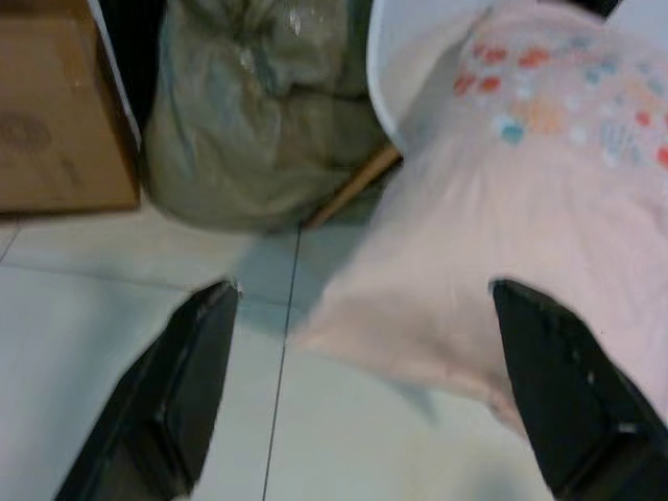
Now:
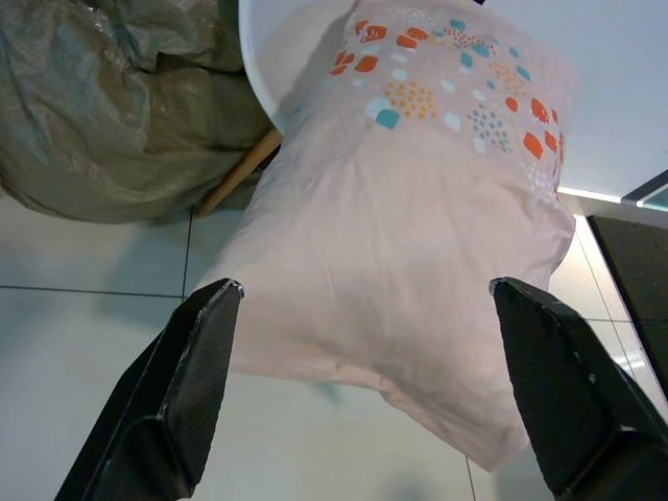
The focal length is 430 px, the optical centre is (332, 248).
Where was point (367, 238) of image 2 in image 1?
[491, 246]
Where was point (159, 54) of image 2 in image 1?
[293, 84]
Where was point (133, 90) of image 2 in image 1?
[267, 115]
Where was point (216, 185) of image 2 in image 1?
[326, 201]
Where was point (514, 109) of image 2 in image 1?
[644, 123]
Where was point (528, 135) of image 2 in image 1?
[661, 149]
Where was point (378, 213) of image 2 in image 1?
[502, 223]
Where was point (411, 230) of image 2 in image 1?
[535, 240]
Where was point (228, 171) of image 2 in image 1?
[339, 189]
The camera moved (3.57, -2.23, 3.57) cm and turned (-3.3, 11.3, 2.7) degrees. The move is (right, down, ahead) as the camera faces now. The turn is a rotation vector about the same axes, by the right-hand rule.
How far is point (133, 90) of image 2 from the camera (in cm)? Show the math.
In image 1: (267, 115)
Lens distortion: small
Without the rotation = (267, 115) rotated by (3.3, -11.3, -2.7) degrees = (167, 85)
Disparity in x = 167 - 133 = 34 px
Pixels from centre = 167 - 332 = -165 px
Depth = (focal length × move right - pixels from centre × move ahead) / disparity = (430 × 3.57 - (-165) × 3.57) / 34 = (1535.1 - (-589.05)) / 34 = 2124.15 / 34 = 62.5 cm
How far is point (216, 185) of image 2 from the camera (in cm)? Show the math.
In image 1: (326, 201)
Lens distortion: small
Without the rotation = (326, 201) rotated by (3.3, -11.3, -2.7) degrees = (237, 177)
Disparity in x = 237 - 216 = 21 px
Pixels from centre = 237 - 332 = -95 px
Depth = (focal length × move right - pixels from centre × move ahead) / disparity = (430 × 3.57 - (-95) × 3.57) / 21 = (1535.1 - (-339.15)) / 21 = 1874.25 / 21 = 89.2 cm
